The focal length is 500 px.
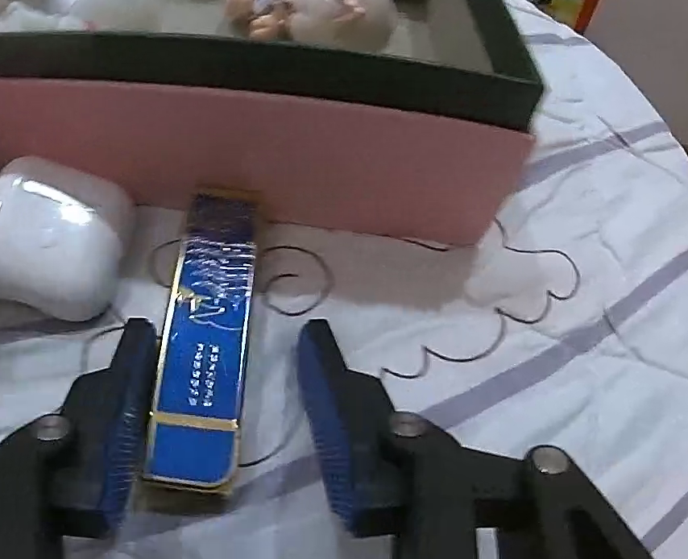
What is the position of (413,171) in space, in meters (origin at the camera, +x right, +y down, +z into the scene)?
(0.019, -0.027, 0.127)

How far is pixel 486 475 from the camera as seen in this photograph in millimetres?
80

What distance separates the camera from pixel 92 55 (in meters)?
0.10

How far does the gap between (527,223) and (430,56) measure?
84 mm

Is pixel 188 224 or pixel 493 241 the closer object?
pixel 188 224

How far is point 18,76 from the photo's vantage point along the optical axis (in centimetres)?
9.7

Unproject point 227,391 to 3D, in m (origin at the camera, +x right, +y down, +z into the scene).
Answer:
(-0.025, 0.025, 0.106)

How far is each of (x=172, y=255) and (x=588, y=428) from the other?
0.429 feet

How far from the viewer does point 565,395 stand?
0.432ft

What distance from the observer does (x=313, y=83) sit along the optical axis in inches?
4.10

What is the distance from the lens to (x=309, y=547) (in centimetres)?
10.2

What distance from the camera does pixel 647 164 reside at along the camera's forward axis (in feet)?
0.62

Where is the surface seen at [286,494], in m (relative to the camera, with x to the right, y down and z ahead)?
(-0.011, 0.050, 0.107)

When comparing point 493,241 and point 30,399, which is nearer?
point 30,399

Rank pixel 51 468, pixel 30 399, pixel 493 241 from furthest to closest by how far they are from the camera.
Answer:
1. pixel 493 241
2. pixel 30 399
3. pixel 51 468

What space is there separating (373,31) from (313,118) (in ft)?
0.19

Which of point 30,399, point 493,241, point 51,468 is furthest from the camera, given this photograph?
point 493,241

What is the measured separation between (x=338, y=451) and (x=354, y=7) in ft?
0.40

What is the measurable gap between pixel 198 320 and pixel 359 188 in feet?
0.18

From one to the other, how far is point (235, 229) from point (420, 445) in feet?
0.24

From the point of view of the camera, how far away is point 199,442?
0.326 ft

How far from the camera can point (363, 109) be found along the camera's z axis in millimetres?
109
